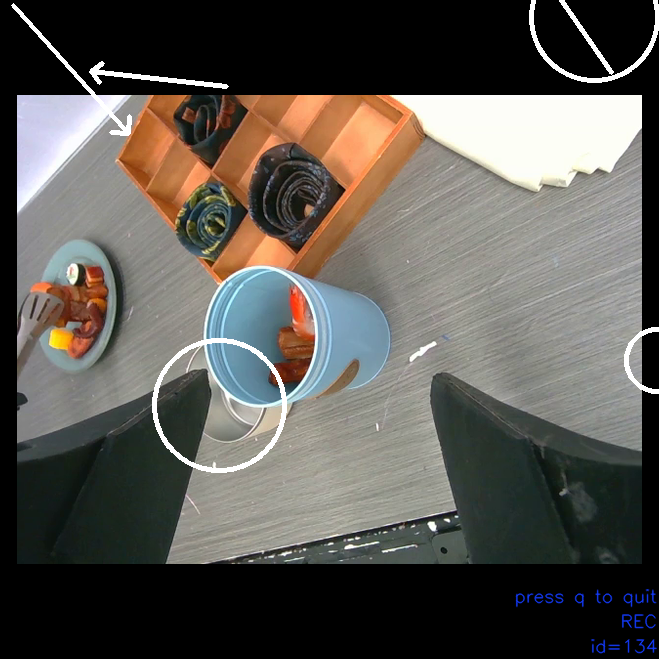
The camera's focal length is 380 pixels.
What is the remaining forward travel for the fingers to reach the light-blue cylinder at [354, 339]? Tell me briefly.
4.5 inches from the fingertips.

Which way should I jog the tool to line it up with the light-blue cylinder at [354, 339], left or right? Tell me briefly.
right

